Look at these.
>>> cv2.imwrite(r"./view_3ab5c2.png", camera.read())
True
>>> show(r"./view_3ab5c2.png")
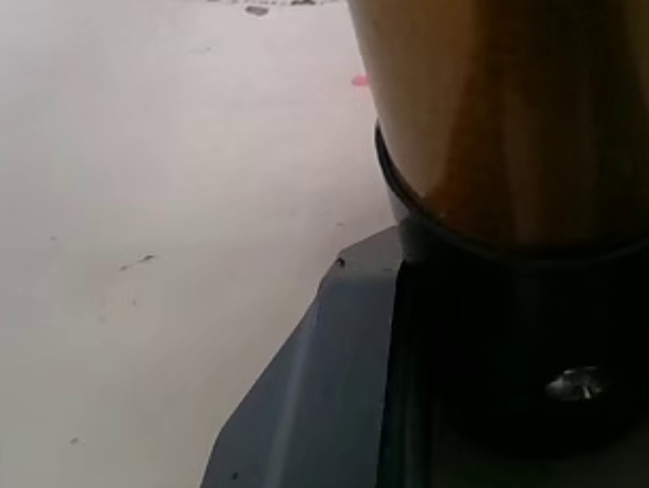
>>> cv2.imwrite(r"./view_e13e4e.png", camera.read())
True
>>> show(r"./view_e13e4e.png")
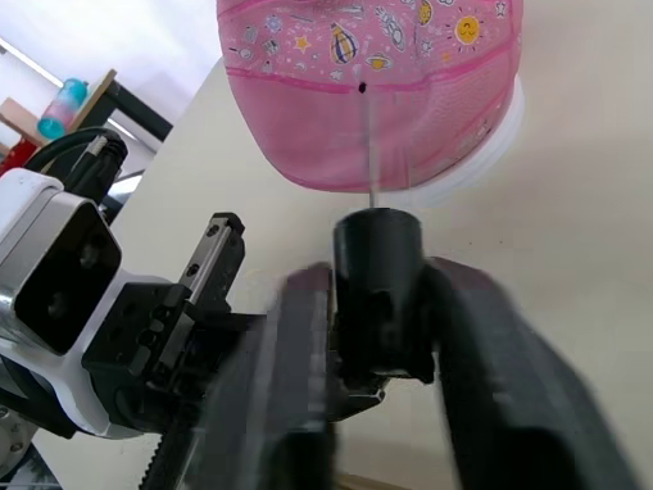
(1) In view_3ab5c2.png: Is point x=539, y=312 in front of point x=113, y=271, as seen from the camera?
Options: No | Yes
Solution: Yes
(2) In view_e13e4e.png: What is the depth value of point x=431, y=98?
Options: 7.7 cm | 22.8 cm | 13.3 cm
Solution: 22.8 cm
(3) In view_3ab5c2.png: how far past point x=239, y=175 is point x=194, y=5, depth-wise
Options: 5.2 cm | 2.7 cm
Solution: 2.7 cm
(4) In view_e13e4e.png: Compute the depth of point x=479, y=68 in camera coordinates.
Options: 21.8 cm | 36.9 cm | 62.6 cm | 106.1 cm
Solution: 21.8 cm
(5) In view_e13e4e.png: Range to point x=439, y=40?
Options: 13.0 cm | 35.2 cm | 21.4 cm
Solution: 21.4 cm
